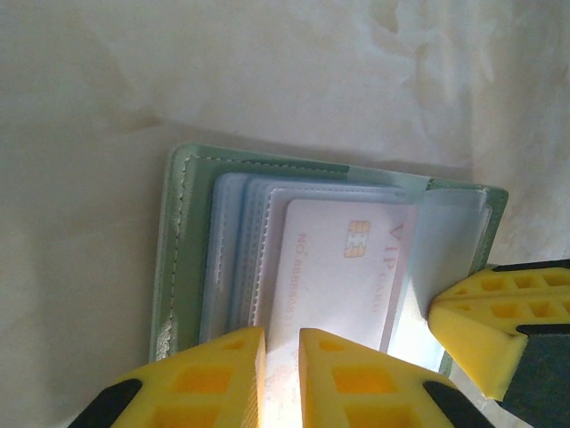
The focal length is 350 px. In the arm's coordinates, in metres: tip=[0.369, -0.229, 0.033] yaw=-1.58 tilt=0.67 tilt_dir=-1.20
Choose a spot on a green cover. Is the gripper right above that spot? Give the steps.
Green cover: pixel (194, 164)
Going straight down, the gripper lands at: (276, 340)
Error right in the image ≈ -0.016 m
Error up in the image ≈ 0.048 m
Image right, in the arm's axes = (cos(yaw), sin(yaw)) = (cos(-1.58), sin(-1.58)) = (-0.009, -1.000)
Image up, in the arm's axes = (-sin(yaw), cos(yaw)) = (1.000, -0.009)
Move = error right × image right + error up × image up = -0.016 × (-0.009, -1.000) + 0.048 × (1.000, -0.009) = (0.048, 0.016) m
Target = tip + move = (0.369, -0.229) + (0.048, 0.016) = (0.417, -0.213) m
Length of the move = √(0.048² + 0.016²) = 0.051 m
Lined up (within 0.02 m)? 0.051 ≥ 0.02, so no
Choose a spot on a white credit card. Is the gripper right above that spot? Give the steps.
White credit card: pixel (341, 262)
Going straight down, the gripper lands at: (276, 340)
Error right in the image ≈ 0.023 m
Error up in the image ≈ 0.018 m
Image right, in the arm's axes = (cos(yaw), sin(yaw)) = (cos(-1.58), sin(-1.58)) = (-0.009, -1.000)
Image up, in the arm's axes = (-sin(yaw), cos(yaw)) = (1.000, -0.009)
Move = error right × image right + error up × image up = 0.023 × (-0.009, -1.000) + 0.018 × (1.000, -0.009) = (0.018, -0.023) m
Target = tip + move = (0.369, -0.229) + (0.018, -0.023) = (0.387, -0.252) m
Length of the move = √(0.018² + (-0.023)²) = 0.029 m
Lined up (within 0.02 m)? 0.029 ≥ 0.02, so no
